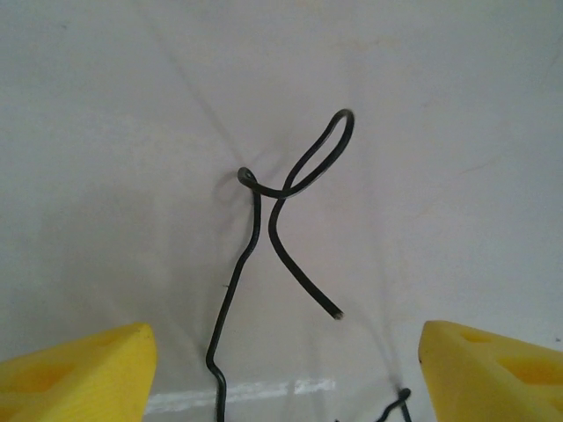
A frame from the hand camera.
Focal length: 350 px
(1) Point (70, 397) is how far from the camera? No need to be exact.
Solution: 6cm, roughly.
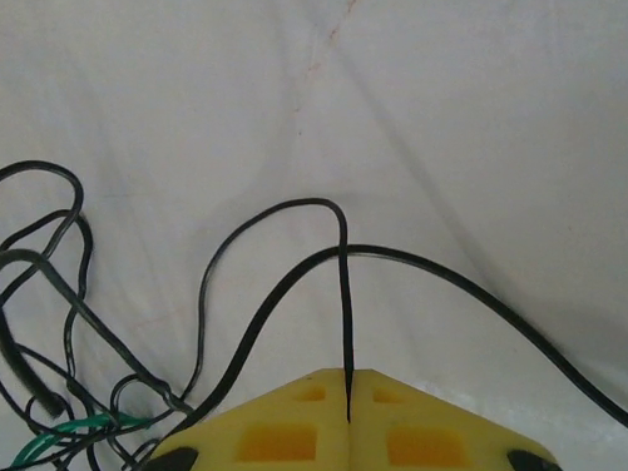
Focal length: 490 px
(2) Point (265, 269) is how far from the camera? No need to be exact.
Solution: 15cm, roughly.
